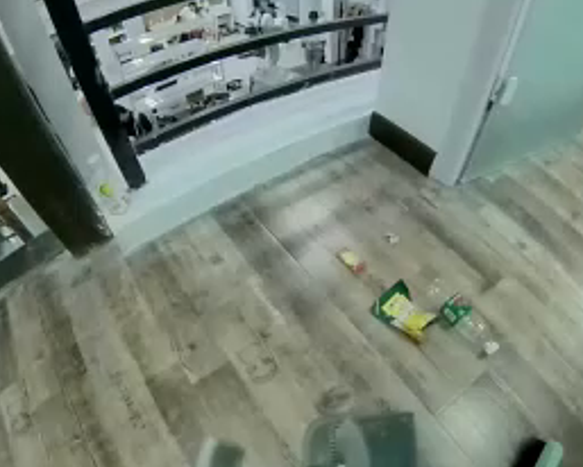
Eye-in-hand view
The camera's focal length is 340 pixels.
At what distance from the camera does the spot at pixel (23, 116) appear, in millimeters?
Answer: 753 mm
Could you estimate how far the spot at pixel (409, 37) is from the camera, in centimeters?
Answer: 110.4 cm
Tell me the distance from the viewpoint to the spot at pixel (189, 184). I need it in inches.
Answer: 44.6 in
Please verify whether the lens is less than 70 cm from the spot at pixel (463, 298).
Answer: No
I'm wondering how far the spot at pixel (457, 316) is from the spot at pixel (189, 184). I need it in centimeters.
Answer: 91.7 cm
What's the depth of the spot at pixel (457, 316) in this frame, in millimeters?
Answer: 874 mm
